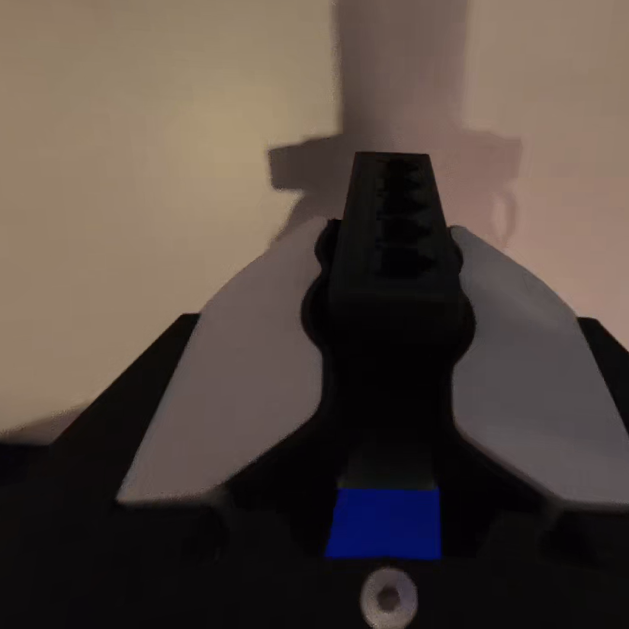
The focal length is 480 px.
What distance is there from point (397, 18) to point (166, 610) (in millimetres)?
179

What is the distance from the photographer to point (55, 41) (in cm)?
16.9

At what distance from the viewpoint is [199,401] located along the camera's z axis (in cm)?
8.0

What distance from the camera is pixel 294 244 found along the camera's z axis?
0.12 meters

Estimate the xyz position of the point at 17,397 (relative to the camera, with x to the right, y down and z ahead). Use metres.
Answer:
(-0.127, 0.033, 0.242)

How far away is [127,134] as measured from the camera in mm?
183

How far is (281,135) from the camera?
0.597 ft

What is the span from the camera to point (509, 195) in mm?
191

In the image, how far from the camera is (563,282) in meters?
0.21

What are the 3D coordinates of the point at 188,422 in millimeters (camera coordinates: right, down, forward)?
(-17, 15, 77)

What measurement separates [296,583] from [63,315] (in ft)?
0.65

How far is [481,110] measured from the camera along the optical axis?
0.572 ft

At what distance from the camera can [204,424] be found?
7.6 centimetres

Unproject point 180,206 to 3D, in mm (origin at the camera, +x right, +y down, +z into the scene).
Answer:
(-51, -45, 197)
